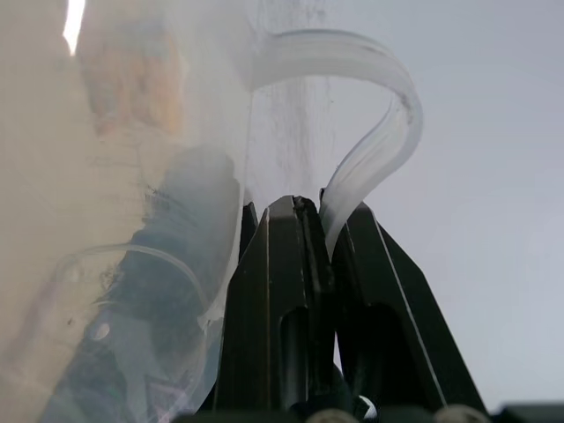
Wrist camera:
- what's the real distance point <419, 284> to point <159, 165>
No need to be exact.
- 4 in
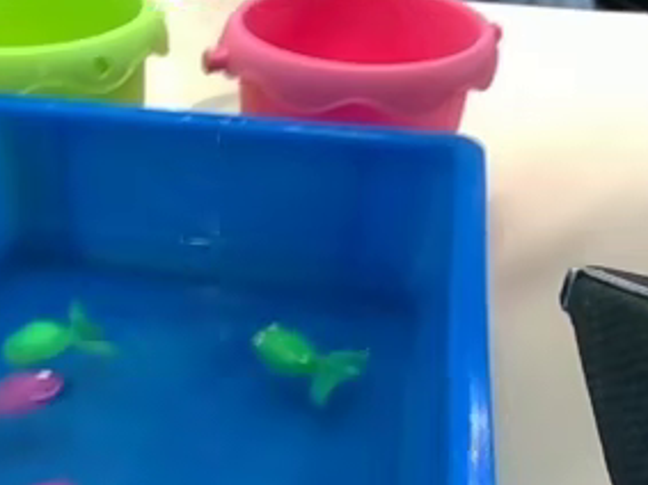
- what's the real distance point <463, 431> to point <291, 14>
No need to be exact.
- 11 in
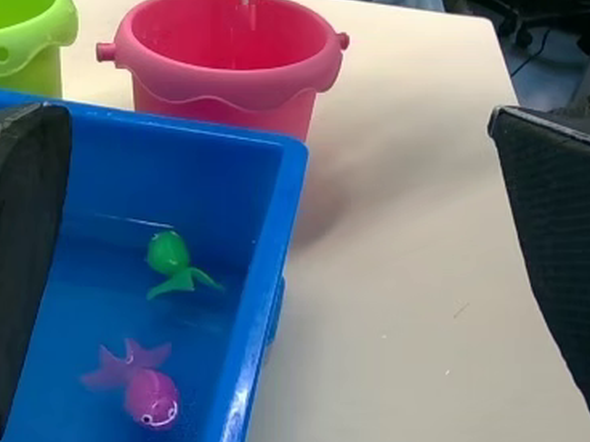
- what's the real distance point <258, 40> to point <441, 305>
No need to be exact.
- 7 in
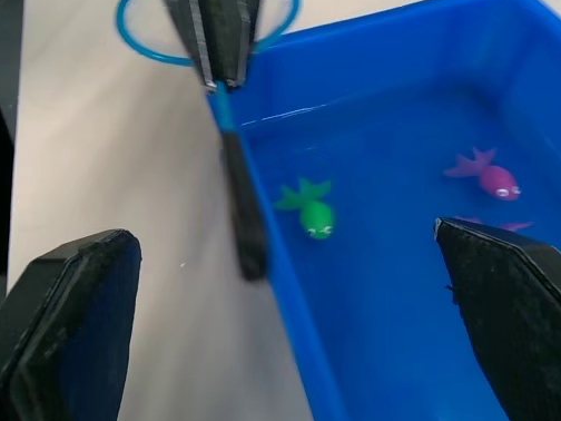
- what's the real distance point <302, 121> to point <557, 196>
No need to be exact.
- 6 in
